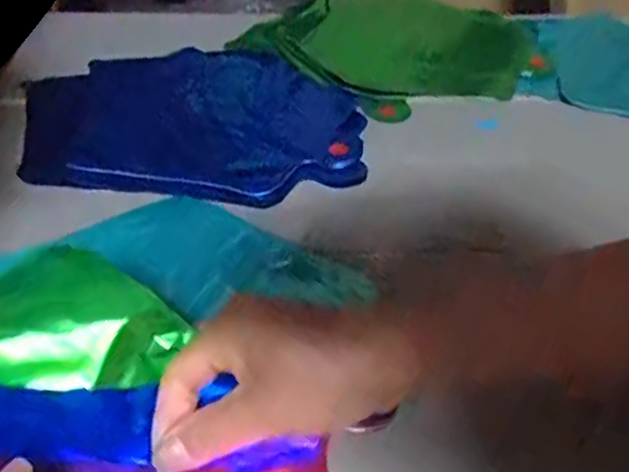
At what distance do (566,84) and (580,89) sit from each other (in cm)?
1.8

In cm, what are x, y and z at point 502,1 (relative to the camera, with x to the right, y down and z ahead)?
(24.3, -30.3, 84.0)

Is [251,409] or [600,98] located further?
[600,98]

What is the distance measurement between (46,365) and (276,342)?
102 mm

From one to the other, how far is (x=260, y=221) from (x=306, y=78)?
0.208 metres

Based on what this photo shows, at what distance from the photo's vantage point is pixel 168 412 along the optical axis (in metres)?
0.289

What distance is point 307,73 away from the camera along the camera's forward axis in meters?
0.607

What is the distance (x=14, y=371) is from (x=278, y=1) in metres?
0.993

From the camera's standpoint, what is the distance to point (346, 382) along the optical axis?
11.45 inches

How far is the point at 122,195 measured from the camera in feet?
1.510

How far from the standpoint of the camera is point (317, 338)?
285mm

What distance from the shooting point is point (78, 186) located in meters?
0.474

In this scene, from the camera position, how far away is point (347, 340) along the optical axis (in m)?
0.286

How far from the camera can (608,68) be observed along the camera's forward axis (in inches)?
29.35

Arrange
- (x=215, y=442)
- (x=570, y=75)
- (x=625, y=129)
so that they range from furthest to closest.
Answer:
(x=570, y=75), (x=625, y=129), (x=215, y=442)

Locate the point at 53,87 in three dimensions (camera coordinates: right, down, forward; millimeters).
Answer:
(-236, -134, 579)

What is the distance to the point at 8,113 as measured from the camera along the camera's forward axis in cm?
54.2

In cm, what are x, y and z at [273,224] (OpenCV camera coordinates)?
(-2.8, -0.8, 44.5)

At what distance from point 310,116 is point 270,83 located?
7.8cm

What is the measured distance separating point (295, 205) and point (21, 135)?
24.3 cm

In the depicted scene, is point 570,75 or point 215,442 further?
point 570,75

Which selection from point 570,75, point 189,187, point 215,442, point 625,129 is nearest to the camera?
point 215,442
